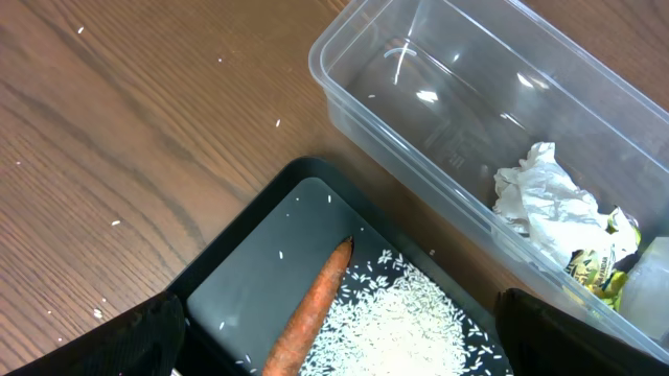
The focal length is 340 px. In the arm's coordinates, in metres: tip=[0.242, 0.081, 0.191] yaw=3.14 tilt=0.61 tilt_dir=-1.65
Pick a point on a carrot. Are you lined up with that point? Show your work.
Carrot: at (294, 344)
Where the gripper would land if lowered vertically: (321, 263)
Gap right in the image ≈ -0.021 m
Gap up in the image ≈ -0.060 m
Image right, in the arm's axes = (cos(yaw), sin(yaw)) = (cos(3.14), sin(3.14)) = (-1.000, 0.002)
Image up, in the arm's axes = (-sin(yaw), cos(yaw)) = (-0.002, -1.000)
Move = gap right × image right + gap up × image up = -0.021 × (-1.000, 0.002) + (-0.060) × (-0.002, -1.000) = (0.021, 0.060) m
Target = tip + move = (0.242, 0.081) + (0.021, 0.060) = (0.263, 0.141) m
Distance to move = √(0.021² + 0.060²) = 0.064 m
Lined up (within 0.02 m)? 0.064 ≥ 0.02, so no
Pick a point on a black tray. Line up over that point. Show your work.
Black tray: at (243, 291)
Where the gripper would land if lowered vertically: (321, 263)
Gap right in the image ≈ -0.066 m
Gap up in the image ≈ -0.024 m
Image right, in the arm's axes = (cos(yaw), sin(yaw)) = (cos(3.14), sin(3.14)) = (-1.000, 0.002)
Image up, in the arm's axes = (-sin(yaw), cos(yaw)) = (-0.002, -1.000)
Move = gap right × image right + gap up × image up = -0.066 × (-1.000, 0.002) + (-0.024) × (-0.002, -1.000) = (0.066, 0.024) m
Target = tip + move = (0.242, 0.081) + (0.066, 0.024) = (0.308, 0.105) m
Distance to move = √(0.066² + 0.024²) = 0.070 m
Lined up before the move (within 0.02 m)? 0.070 ≥ 0.02, so no
